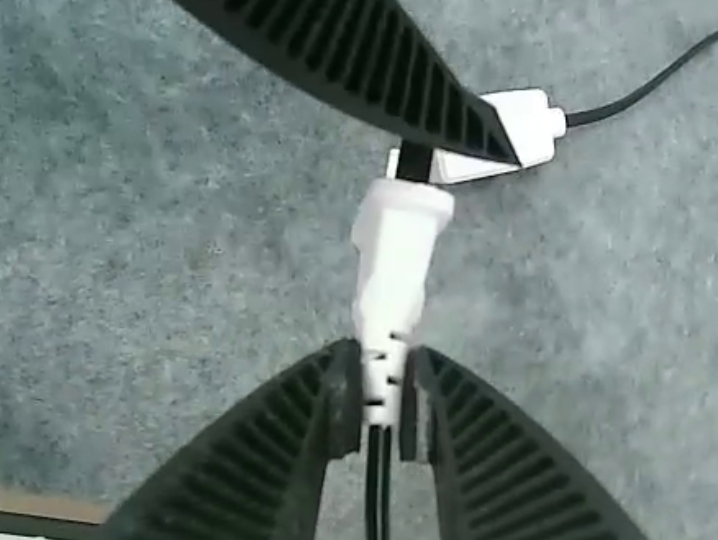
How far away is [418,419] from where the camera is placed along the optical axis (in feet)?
0.397

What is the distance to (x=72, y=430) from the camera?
26.4 cm

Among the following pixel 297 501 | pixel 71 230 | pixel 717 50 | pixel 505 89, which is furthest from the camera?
pixel 717 50

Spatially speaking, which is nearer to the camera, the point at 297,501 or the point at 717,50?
the point at 297,501

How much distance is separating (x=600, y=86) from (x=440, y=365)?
21.8cm

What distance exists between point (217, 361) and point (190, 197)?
5.9 centimetres

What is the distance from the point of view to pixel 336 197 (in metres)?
0.278

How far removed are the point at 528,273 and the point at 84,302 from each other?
0.542 feet

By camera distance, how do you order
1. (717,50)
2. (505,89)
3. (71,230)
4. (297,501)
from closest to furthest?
(297,501)
(71,230)
(505,89)
(717,50)

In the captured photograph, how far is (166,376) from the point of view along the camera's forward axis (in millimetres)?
269

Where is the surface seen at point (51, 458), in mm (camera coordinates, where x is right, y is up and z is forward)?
(-102, -63, 263)

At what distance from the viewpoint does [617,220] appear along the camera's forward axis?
0.305 metres

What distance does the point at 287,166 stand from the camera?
10.79 inches

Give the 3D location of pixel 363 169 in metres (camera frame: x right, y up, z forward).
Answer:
(0.002, 0.038, 0.280)

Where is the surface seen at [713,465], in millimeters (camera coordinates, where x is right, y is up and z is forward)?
(159, -88, 321)

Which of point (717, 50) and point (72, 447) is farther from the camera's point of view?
point (717, 50)

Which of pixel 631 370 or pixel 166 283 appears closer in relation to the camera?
pixel 166 283

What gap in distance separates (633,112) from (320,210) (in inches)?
5.59

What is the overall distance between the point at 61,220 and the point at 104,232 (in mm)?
13

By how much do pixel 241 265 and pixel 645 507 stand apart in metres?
0.201

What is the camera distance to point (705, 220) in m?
0.316

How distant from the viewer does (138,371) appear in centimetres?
26.7

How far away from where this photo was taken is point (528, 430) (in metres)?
0.105
